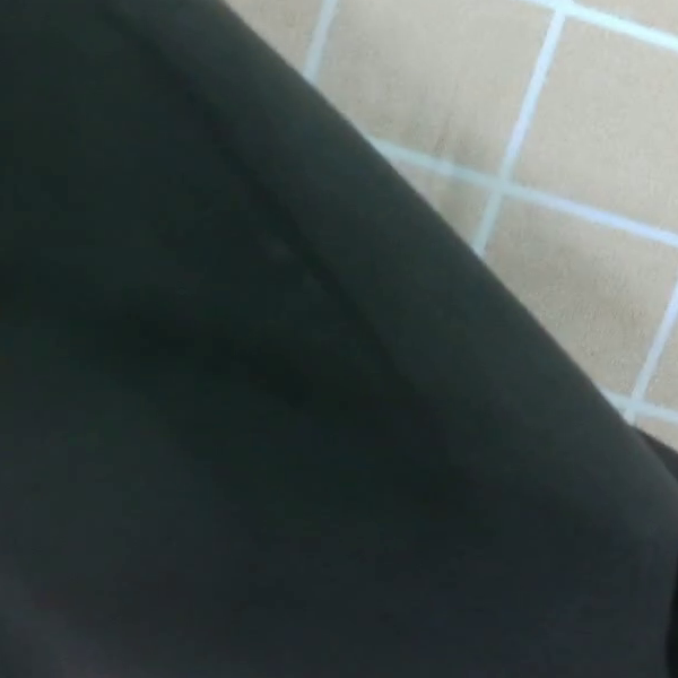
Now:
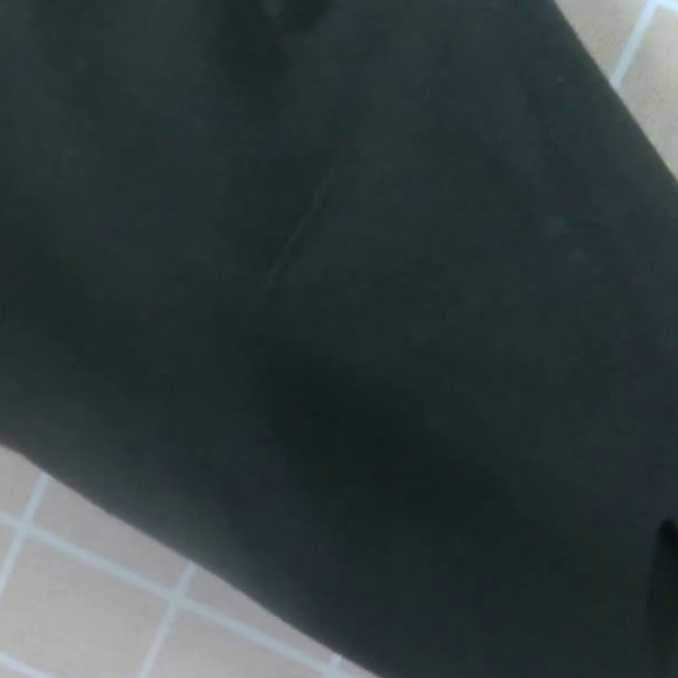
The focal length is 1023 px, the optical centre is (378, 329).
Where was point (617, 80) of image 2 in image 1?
[321, 36]
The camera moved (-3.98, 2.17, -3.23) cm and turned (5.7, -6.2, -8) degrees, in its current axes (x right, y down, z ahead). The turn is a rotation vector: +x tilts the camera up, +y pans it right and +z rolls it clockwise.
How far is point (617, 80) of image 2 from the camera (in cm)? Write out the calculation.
Same point in image 1: (321, 36)
Lens distortion: small
Corrected for the turn = (321, 36) rotated by (-5.7, 6.2, 8) degrees = (465, 145)
Shift in x = 465 - 617 = -152 px
Pixels from centre = 465 - 378 = 87 px
Depth = (focal length * move right - pixels from centre * move ahead) / shift = (1023 * (-3.98) - 87 * (-3.23)) / (-152) = (-4071.54 - (-281.01)) / (-152) = -3790.53 / (-152) = 24.9 cm
